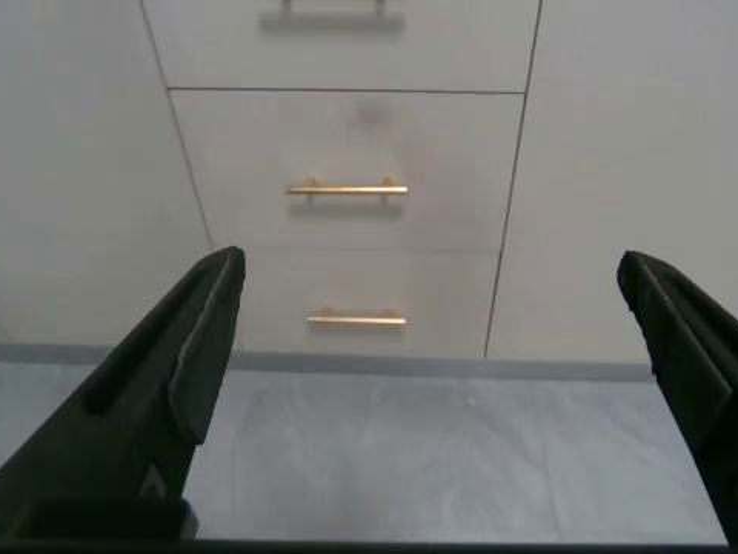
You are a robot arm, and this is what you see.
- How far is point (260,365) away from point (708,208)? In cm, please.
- ~77 centimetres
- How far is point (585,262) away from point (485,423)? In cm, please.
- ~31 centimetres
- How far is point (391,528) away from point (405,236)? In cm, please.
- ~43 centimetres
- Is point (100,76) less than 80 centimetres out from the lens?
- yep
